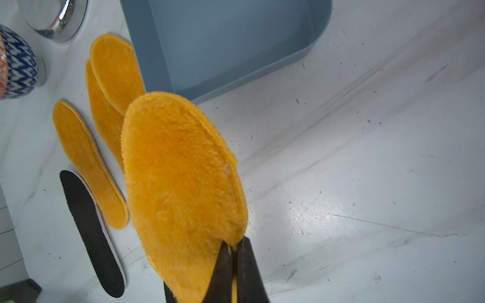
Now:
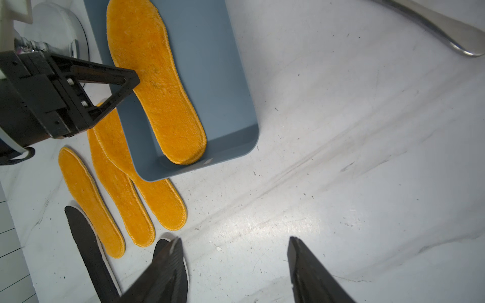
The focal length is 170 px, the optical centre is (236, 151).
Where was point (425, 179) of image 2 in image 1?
out of view
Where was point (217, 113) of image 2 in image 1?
[249, 26]
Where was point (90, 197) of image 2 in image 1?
[88, 156]
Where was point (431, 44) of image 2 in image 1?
out of view
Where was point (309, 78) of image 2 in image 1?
out of view
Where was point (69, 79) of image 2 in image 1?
moved
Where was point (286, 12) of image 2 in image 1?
out of view
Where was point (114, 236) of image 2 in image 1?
[116, 202]
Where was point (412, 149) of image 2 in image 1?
out of view
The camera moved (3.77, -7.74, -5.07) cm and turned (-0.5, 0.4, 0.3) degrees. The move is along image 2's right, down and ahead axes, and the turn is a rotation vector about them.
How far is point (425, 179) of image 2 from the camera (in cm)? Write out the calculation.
Match in image 1: out of view, so can't triangulate
Estimated depth ≈ 16.9 cm
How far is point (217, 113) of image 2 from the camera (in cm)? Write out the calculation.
Match in image 1: (249, 26)
Lens distortion: small, but non-square pixels can throw off triangulation
Estimated depth ≈ 22.9 cm
